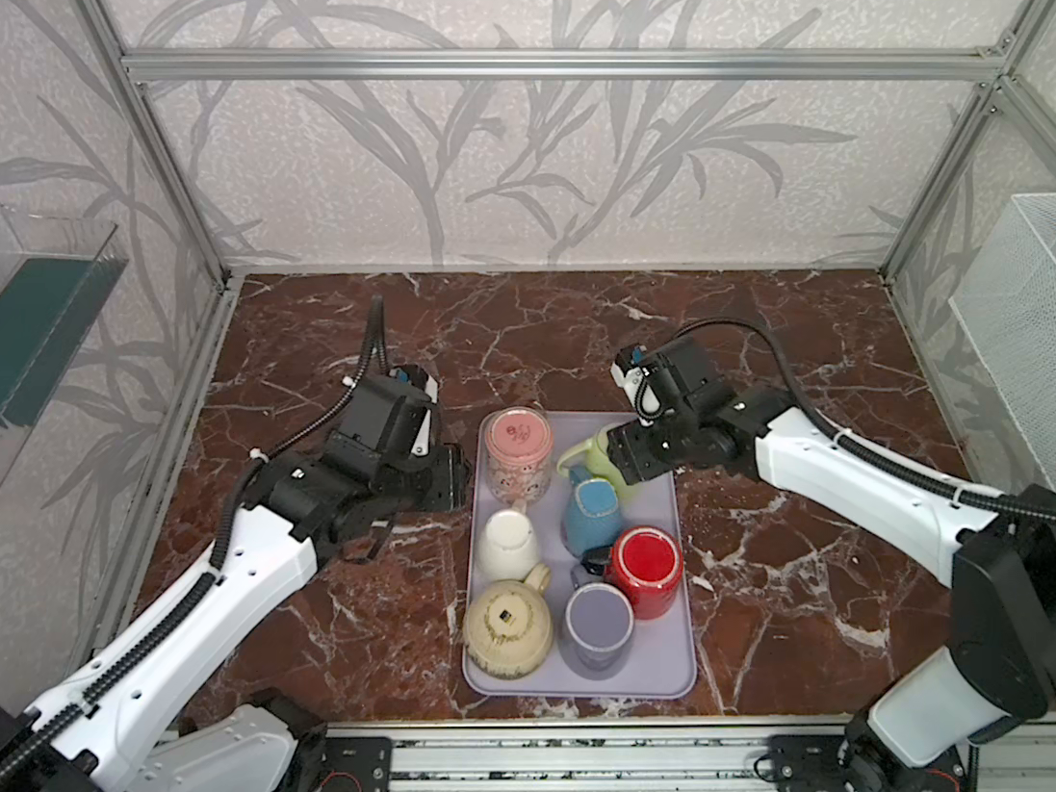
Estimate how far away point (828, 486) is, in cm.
56.2
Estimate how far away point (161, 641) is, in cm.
44.3
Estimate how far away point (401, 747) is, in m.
0.783
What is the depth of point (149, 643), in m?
0.441
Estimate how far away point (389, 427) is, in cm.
59.9
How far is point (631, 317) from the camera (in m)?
1.181
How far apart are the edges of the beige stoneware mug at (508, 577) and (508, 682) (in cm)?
10.7
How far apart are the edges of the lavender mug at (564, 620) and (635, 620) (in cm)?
7.8
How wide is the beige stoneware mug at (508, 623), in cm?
10.0
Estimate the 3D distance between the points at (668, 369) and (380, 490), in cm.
29.8
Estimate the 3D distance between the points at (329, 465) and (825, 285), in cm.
96.1
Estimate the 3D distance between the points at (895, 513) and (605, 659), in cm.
40.5
